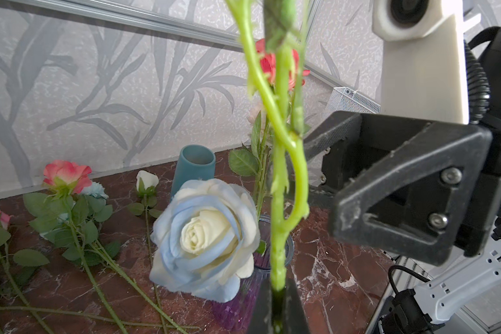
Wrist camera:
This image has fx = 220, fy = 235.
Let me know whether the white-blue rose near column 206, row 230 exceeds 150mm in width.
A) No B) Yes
A) No
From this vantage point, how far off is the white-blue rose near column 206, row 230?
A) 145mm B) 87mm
A) 145mm
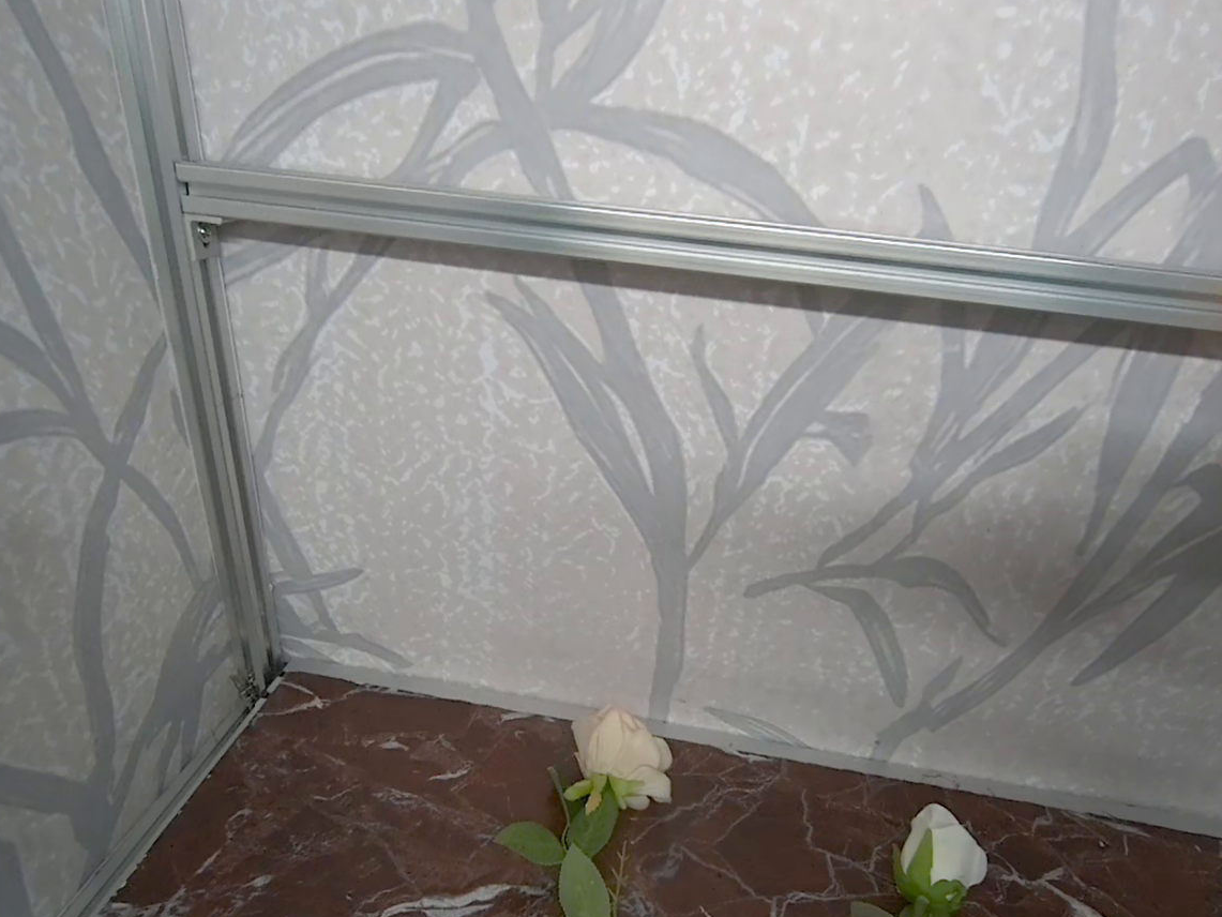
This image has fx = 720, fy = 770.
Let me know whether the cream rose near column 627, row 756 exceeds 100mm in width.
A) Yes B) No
B) No
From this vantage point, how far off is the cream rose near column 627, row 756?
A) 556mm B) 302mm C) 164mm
A) 556mm
